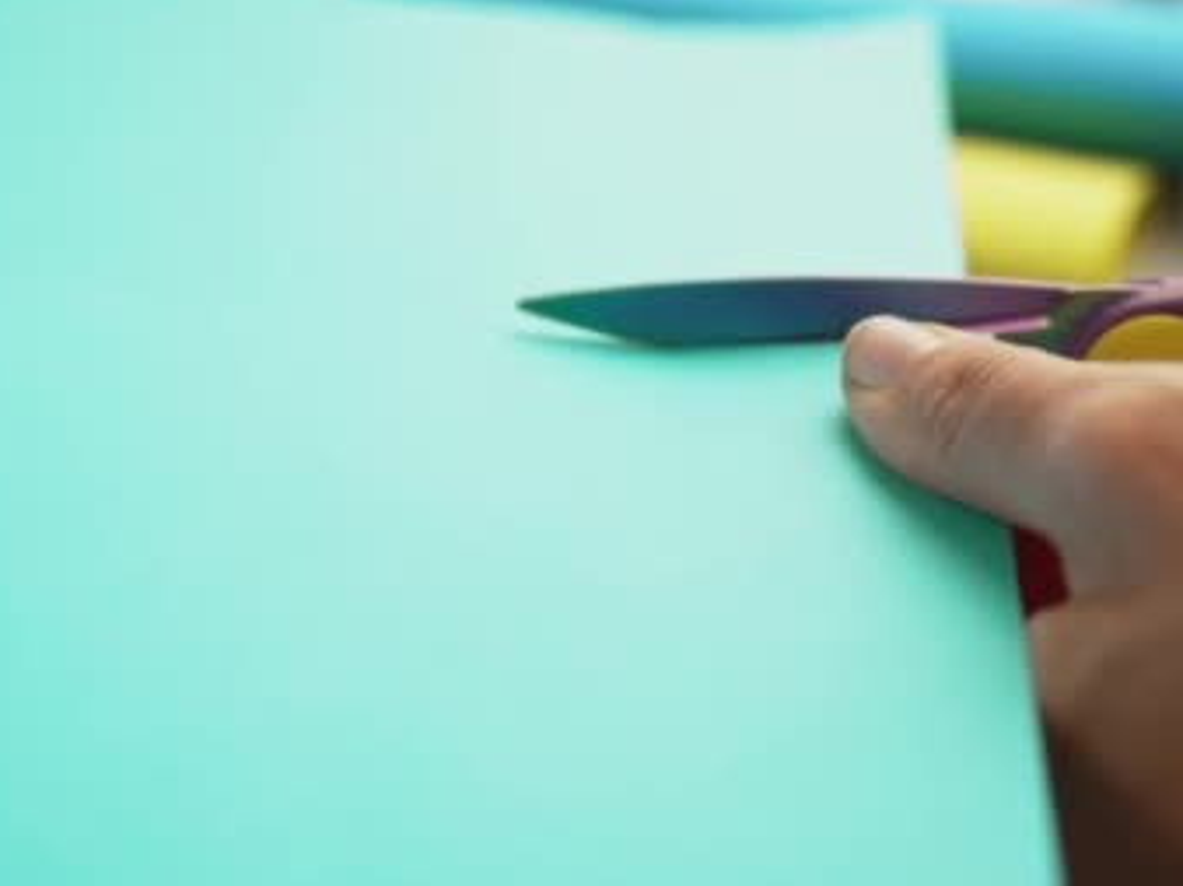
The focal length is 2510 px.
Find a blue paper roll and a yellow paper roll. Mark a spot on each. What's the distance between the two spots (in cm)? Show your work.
Blue paper roll: pixel (992, 43), depth ≈ 75.1 cm
Yellow paper roll: pixel (1048, 211), depth ≈ 69.1 cm
Gap across the image ≈ 5.2 cm
Depth gap = 75.1 - 69.1 = 6.0 cm
Distance = √(gap across the image² + depth gap²) = √(5.2² + 6.0²) = 7.9 cm
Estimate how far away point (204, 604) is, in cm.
46.6
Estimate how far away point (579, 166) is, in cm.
58.8
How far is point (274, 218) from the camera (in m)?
0.571
